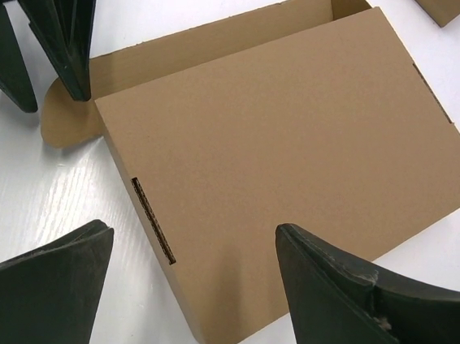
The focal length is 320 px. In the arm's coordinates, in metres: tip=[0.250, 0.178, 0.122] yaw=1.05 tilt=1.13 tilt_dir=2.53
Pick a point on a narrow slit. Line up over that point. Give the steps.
Narrow slit: pixel (153, 220)
Spot straight below the gripper: (176, 243)
Gap right in the image: about -0.015 m
Gap up in the image: about 0.014 m
Image right, in the arm's axes = (cos(yaw), sin(yaw)) = (cos(1.05), sin(1.05)) = (0.498, 0.867)
Image up, in the arm's axes = (-sin(yaw), cos(yaw)) = (-0.867, 0.498)
Move = gap right * image right + gap up * image up = -0.015 * (0.498, 0.867) + 0.014 * (-0.867, 0.498) = (-0.020, -0.006) m
Target = tip + move = (0.250, 0.178) + (-0.020, -0.006) = (0.230, 0.172) m
Length of the move = sqrt((-0.020)^2 + (-0.006)^2) = 0.021 m
Lined up already (within 0.02 m)? 0.021 >= 0.02, so no
